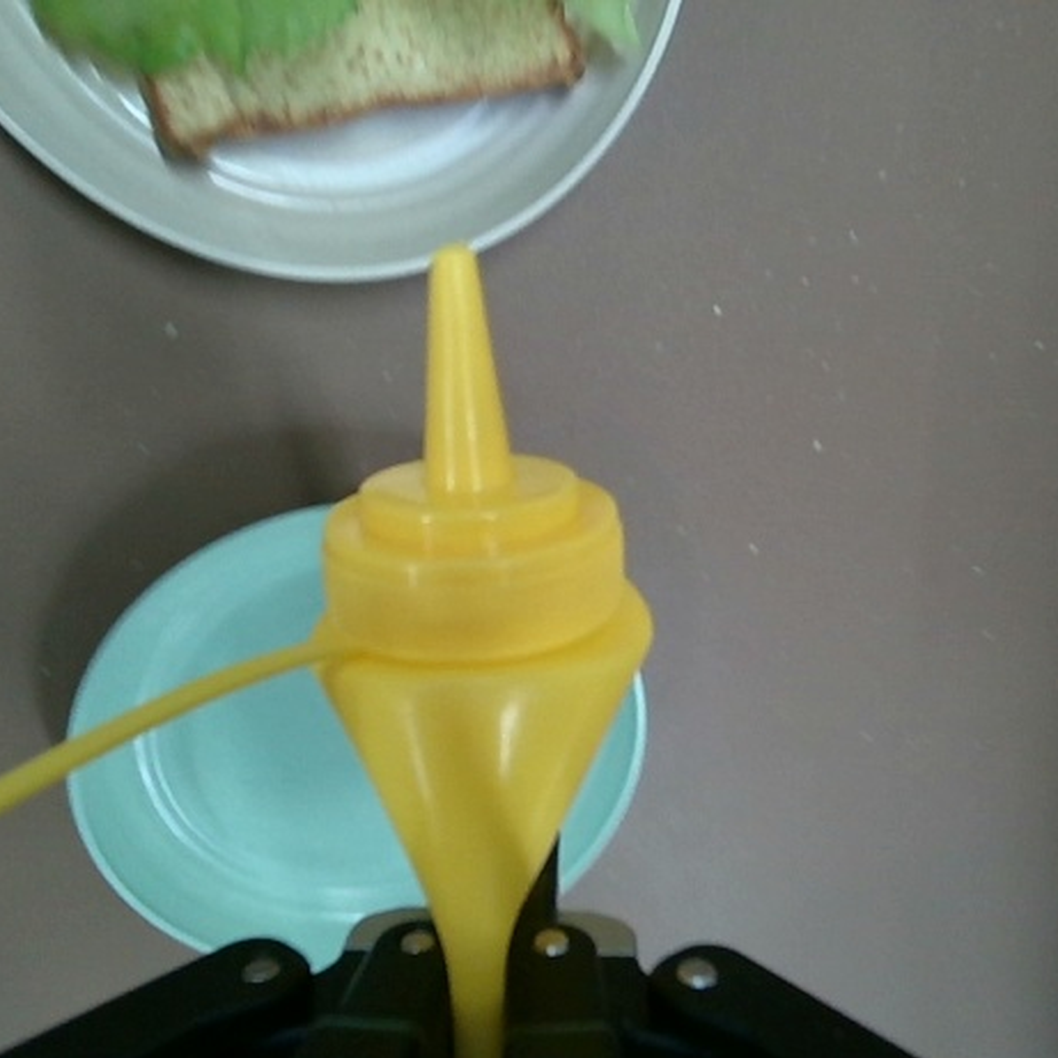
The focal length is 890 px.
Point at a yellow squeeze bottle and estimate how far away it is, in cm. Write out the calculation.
Pixel: (485, 629)
Endpoints: (341, 717), (648, 617)
Size in pixels = sqrt((648 - 341)**2 + (717 - 617)**2) = 323 px
Physical size ~ 4.2 cm
Distance from the camera = focal length * physical size / size in pixels = 890 * 4.2 / 323 = 11.6 cm
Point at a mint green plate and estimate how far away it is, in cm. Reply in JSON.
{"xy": [235, 825], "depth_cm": 33.2}
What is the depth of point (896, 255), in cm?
31.9
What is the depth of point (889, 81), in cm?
29.3
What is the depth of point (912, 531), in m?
0.371
